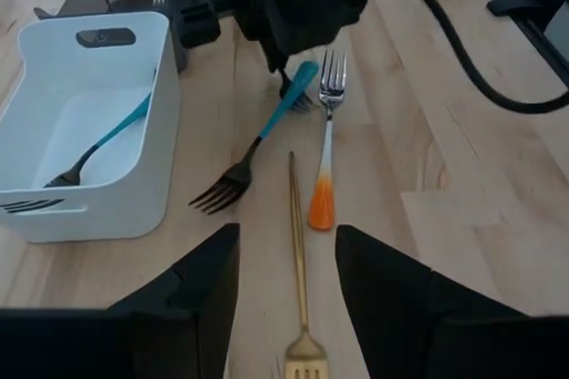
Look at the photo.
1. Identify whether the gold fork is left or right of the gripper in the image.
Right.
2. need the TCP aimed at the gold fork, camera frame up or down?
Down.
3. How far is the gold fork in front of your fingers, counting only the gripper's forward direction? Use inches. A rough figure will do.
Around 3 inches.
